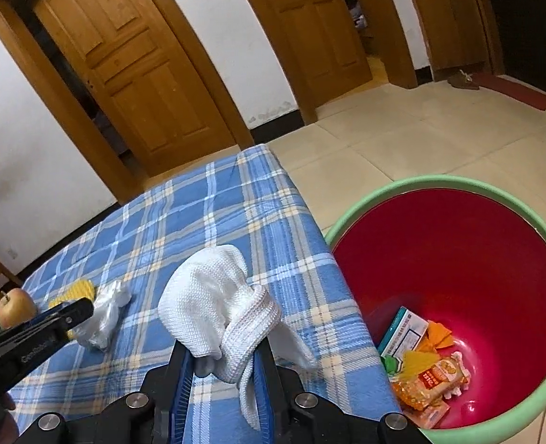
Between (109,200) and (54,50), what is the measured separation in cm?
135.9

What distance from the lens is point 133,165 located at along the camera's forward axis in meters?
2.248

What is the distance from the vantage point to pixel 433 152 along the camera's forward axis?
3.986 feet

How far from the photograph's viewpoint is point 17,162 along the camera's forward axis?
4.597 feet

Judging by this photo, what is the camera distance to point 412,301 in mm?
362

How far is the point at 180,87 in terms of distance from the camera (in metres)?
1.756

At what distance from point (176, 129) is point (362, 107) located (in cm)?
128.9

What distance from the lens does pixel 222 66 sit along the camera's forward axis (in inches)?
60.53

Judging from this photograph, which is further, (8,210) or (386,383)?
(8,210)

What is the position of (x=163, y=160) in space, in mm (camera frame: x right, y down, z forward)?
(-817, -489, 2117)

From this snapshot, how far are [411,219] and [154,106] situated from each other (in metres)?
1.991

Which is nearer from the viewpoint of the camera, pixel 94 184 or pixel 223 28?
pixel 223 28

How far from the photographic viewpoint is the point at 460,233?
27.2cm

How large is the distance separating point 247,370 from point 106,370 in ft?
0.581

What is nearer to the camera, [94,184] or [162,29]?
[162,29]

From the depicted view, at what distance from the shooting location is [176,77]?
170.8 centimetres

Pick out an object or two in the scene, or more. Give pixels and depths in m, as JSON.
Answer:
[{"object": "white knitted glove", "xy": [217, 309], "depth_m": 0.108}]

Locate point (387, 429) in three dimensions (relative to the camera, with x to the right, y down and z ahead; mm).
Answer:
(33, 51, 59)
